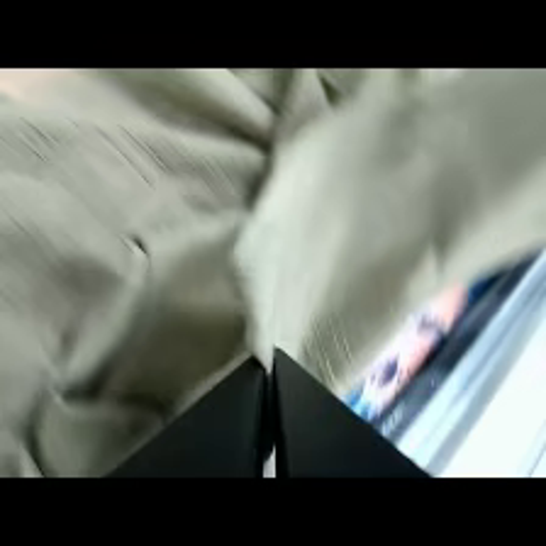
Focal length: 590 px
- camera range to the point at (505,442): 47 cm
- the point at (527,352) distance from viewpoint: 50 cm
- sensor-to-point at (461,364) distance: 44 cm
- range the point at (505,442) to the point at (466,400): 6 cm
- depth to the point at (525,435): 49 cm
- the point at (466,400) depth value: 44 cm
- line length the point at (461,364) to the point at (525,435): 11 cm
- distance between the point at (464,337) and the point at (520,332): 8 cm
